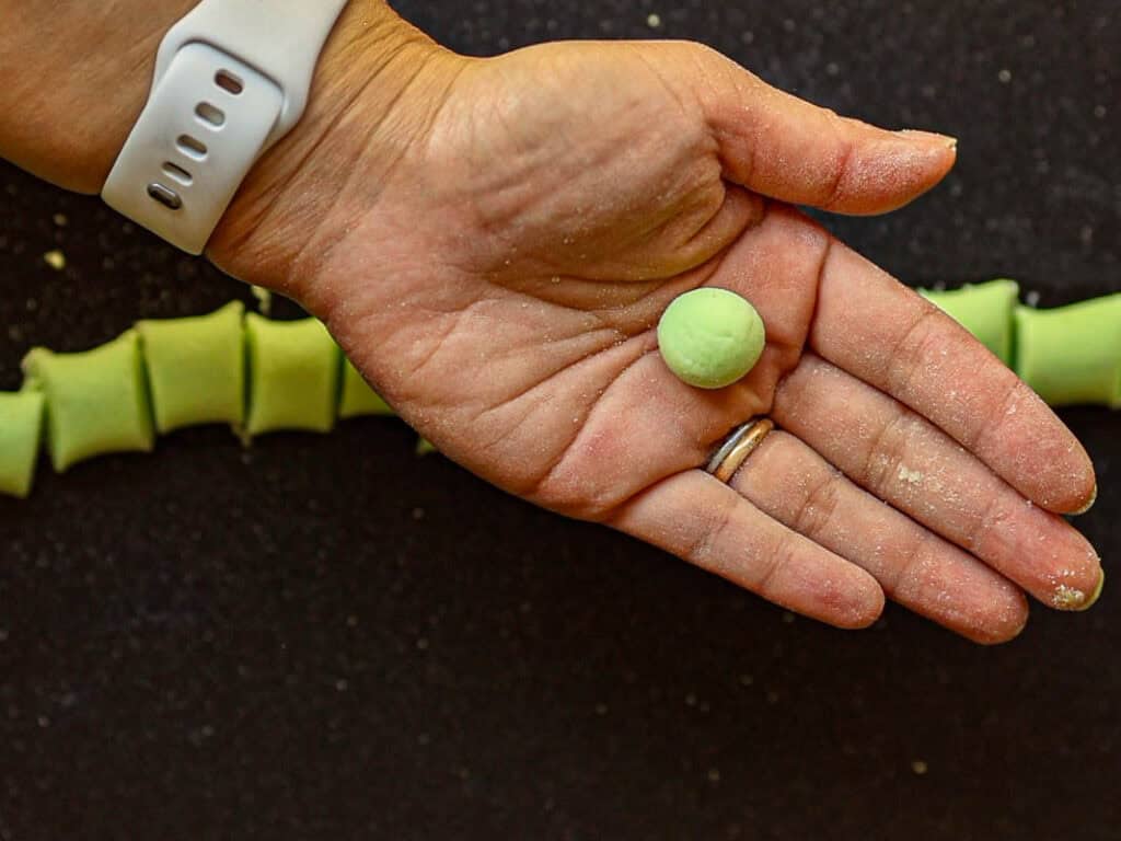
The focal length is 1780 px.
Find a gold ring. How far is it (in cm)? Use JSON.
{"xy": [739, 448], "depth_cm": 38.2}
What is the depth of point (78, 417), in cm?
43.1
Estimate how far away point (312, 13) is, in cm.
36.3
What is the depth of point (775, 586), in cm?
37.6
